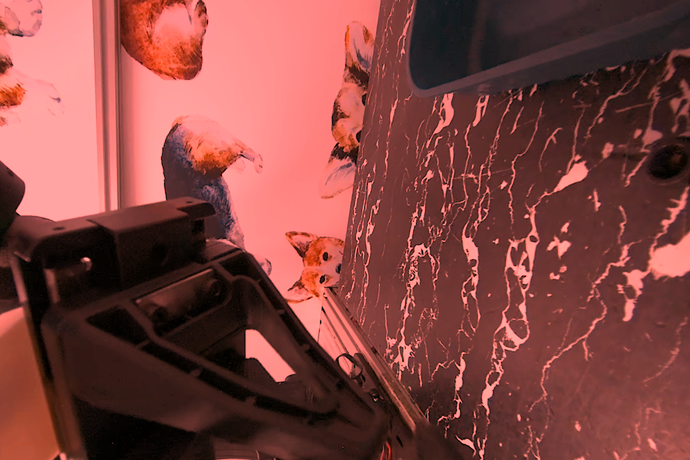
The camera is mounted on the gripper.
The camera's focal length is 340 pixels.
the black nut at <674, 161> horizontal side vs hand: right
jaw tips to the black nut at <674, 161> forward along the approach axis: 103 millimeters
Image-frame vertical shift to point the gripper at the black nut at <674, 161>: up
